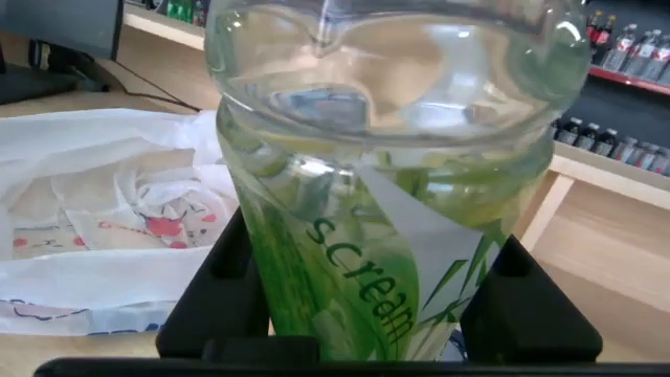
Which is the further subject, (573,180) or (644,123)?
(644,123)

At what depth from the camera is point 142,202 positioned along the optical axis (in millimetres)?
385

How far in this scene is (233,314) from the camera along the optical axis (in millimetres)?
70

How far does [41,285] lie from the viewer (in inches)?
8.55

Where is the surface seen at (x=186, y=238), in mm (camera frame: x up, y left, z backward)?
(-54, 155, -358)

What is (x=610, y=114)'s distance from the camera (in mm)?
1631

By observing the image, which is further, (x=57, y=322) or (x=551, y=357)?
(x=57, y=322)

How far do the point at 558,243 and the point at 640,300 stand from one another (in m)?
0.131

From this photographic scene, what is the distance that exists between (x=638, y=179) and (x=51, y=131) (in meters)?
0.617

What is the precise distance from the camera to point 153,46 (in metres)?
0.652

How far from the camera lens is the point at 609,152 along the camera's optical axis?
61.62 inches

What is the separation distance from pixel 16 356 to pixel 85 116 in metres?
0.229

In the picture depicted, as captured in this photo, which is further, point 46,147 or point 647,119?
point 647,119

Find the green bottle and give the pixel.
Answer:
(387,178)

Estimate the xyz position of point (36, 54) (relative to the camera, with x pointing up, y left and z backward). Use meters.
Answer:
(0.255, 0.577, -0.654)

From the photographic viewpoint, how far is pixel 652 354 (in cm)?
38.1

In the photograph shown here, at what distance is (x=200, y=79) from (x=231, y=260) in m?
0.641

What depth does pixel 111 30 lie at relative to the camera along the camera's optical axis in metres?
0.531
